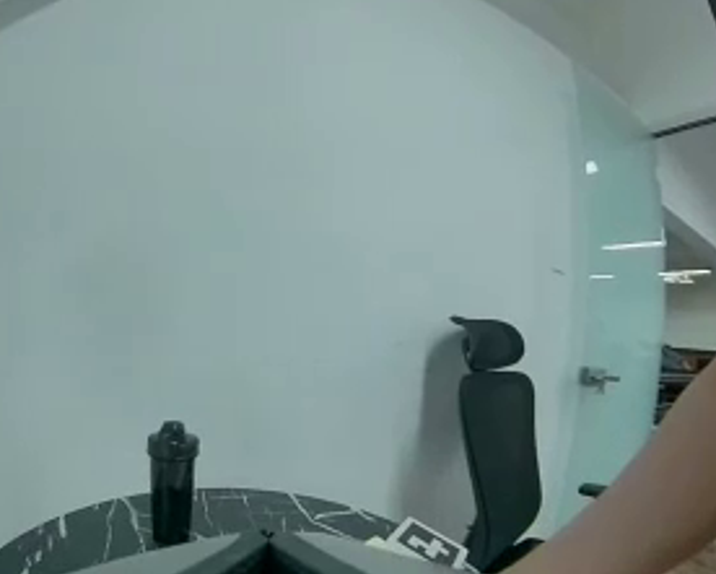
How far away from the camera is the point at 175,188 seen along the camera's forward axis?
91.9 centimetres

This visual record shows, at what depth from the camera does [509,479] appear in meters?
1.076

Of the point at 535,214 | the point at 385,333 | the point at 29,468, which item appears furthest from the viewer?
the point at 535,214

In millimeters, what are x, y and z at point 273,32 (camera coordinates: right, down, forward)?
(-217, -760, 1065)

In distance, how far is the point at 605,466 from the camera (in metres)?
1.685

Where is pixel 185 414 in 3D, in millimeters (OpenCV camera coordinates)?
(-435, 322, 892)

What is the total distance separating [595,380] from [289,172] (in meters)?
1.521

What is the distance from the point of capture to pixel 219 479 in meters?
0.917

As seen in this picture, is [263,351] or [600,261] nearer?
[263,351]

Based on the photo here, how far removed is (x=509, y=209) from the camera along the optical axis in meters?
1.407

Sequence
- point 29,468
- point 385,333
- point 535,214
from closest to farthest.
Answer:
1. point 29,468
2. point 385,333
3. point 535,214

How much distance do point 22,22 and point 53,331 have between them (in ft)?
2.917

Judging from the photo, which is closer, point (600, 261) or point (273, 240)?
point (273, 240)

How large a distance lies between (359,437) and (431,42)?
1.336m

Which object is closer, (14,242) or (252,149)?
(14,242)

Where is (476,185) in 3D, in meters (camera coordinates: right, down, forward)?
(0.400, -0.343, 1.342)

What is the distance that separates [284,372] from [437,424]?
0.551 metres

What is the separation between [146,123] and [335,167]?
0.527 m

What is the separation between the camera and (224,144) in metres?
0.983

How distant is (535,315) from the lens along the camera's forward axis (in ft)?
4.743

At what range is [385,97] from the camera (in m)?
1.210

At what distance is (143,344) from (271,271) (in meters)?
0.380

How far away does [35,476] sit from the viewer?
697 millimetres
